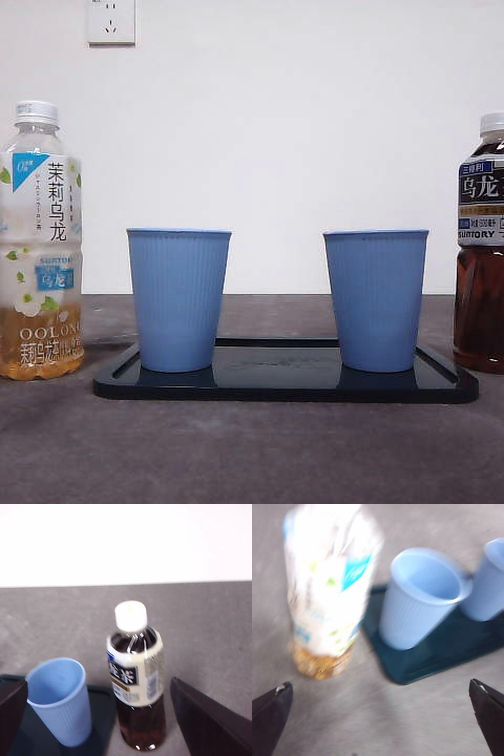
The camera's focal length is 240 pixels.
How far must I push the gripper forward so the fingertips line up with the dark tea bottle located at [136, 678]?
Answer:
About 4.1 inches
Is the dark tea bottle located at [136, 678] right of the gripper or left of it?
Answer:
Right
